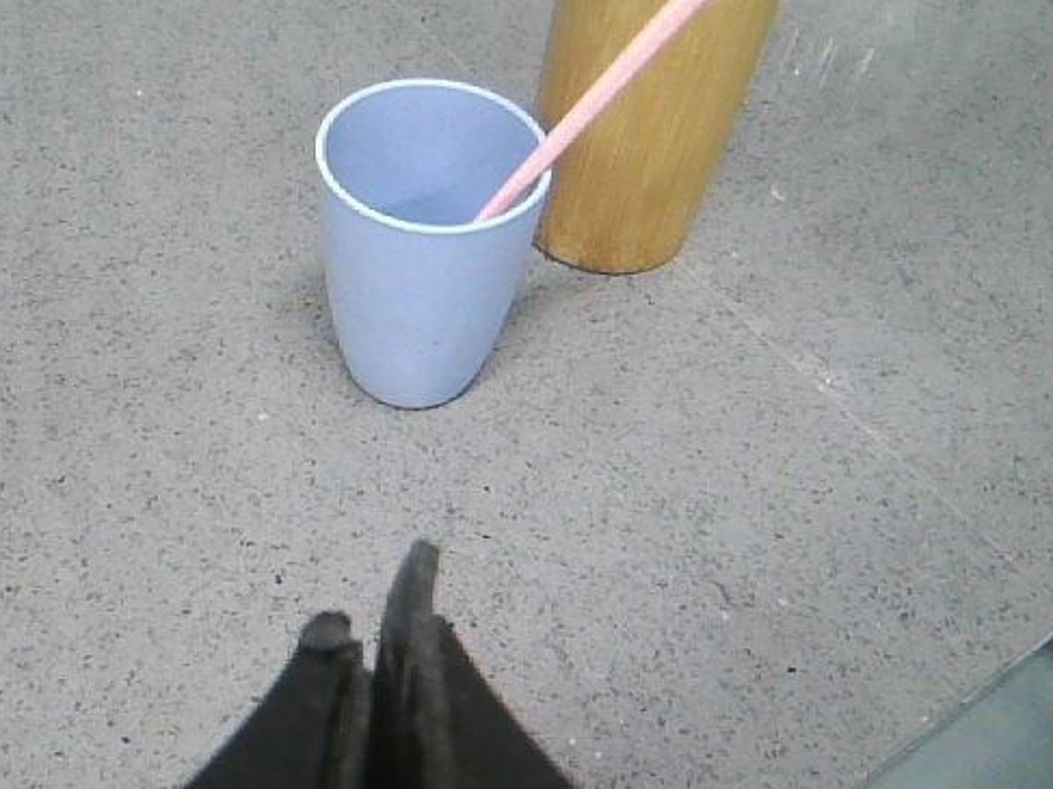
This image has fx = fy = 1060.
[request] Can you estimate how wide the blue cup actually is? (Unit: cm) Reply in plain English.
[reply] The blue cup: about 7.2 centimetres.
[request] What would the blue cup measure tip to tip? (Unit: cm) Reply in plain English.
[reply] 11.7 centimetres.
[request] Which is further into the scene, the bamboo cylinder or the pale pink chopstick? Reply in plain English.
[reply] The bamboo cylinder, it's more distant.
[request] How far away from the viewer does the blue cup sit? (Unit: cm) Reply in plain English.
[reply] The camera is 39.2 centimetres from the blue cup.
